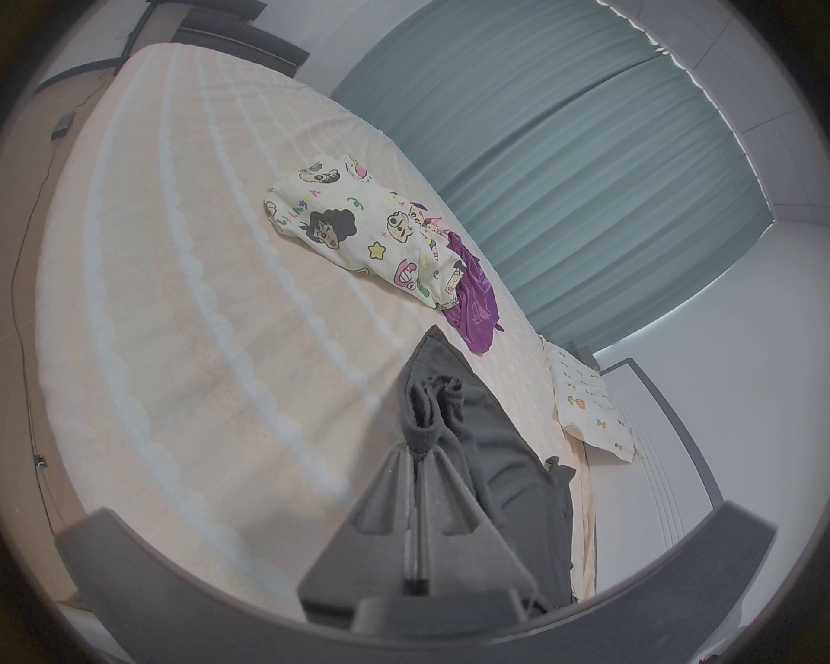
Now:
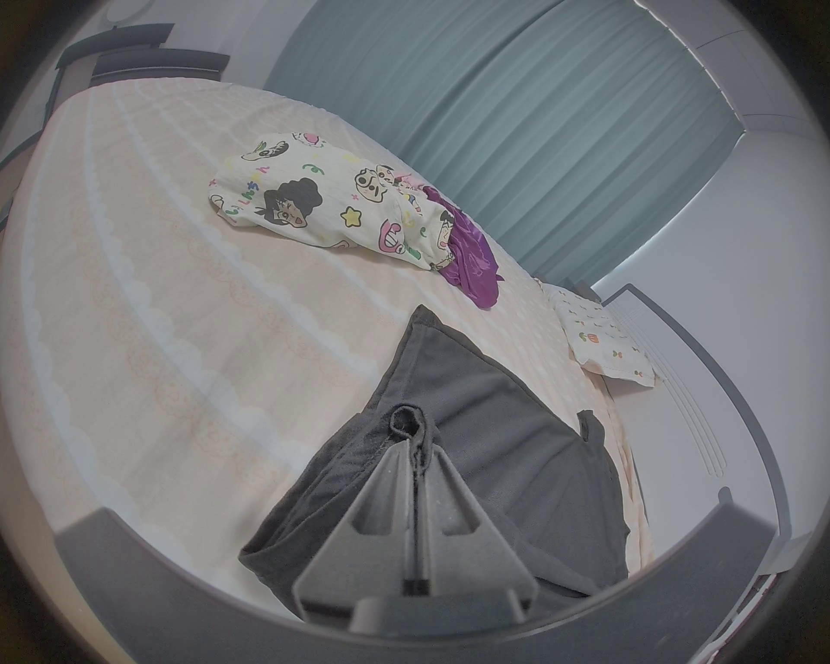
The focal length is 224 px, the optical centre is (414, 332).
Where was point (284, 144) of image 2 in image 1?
[336, 174]
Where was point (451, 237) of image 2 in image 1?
[460, 284]
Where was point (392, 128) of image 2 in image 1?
[439, 164]
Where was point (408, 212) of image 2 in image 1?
[426, 255]
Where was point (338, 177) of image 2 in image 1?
[374, 214]
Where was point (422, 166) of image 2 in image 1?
[458, 206]
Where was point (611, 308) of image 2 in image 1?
[607, 379]
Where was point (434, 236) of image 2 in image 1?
[445, 280]
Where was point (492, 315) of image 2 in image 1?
[482, 361]
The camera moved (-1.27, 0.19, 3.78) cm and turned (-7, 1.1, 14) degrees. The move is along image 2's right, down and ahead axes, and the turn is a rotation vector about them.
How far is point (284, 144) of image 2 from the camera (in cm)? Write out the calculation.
Match in image 1: (336, 174)
Lens distortion: too large to triangulate
Depth: about 16.7 cm
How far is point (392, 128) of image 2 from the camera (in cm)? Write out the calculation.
Match in image 1: (439, 164)
Lens distortion: too large to triangulate
Depth: about 116.9 cm
